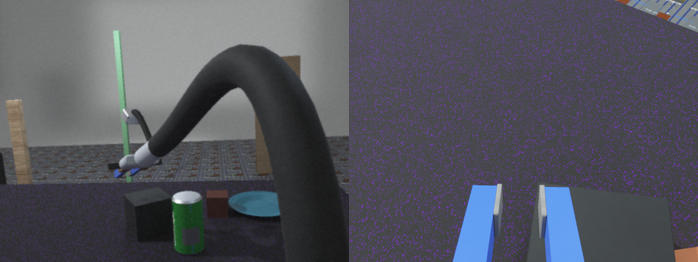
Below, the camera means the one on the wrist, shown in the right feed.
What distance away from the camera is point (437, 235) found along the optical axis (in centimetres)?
27.2

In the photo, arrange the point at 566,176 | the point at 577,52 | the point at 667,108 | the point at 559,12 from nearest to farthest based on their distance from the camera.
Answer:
the point at 566,176, the point at 667,108, the point at 577,52, the point at 559,12

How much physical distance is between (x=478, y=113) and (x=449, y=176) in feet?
0.31

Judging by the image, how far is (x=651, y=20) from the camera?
40.7 centimetres

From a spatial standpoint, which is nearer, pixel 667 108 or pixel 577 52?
pixel 667 108

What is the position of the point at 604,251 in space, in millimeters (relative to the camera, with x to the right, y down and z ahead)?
(55, 82, 170)

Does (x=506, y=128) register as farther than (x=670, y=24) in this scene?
No

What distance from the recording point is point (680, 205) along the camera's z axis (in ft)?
0.86

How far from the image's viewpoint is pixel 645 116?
32.0 cm

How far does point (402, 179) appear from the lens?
30.9cm

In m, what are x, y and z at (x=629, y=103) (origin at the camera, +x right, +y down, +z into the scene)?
(0.141, -0.037, 0.332)

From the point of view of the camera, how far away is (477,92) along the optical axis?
36.7cm

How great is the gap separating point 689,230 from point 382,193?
1.124ft

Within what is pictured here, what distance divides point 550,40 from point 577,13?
0.266ft

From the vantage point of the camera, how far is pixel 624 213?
0.18 meters

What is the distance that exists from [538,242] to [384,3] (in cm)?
55.8

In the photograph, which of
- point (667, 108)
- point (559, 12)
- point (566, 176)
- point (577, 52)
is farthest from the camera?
point (559, 12)

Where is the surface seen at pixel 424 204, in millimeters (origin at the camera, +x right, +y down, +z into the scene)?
(-115, 86, 290)

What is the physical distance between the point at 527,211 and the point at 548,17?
13.04 inches

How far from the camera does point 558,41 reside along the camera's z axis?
0.40 metres

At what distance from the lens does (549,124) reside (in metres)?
0.33

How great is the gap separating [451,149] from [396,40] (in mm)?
259

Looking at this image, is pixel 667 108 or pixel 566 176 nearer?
pixel 566 176
